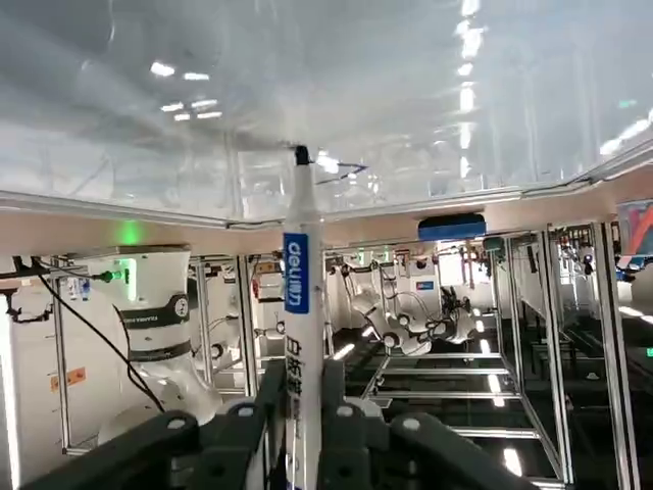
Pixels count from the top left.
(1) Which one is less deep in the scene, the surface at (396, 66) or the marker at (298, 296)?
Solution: surface at (396, 66)
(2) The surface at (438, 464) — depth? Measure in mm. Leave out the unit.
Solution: 89
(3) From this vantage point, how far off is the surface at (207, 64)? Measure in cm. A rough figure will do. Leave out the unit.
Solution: 9
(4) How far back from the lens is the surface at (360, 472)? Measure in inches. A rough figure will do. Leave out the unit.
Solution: 3
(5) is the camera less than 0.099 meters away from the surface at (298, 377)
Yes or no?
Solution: no
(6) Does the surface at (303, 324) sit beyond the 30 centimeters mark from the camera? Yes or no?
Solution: no
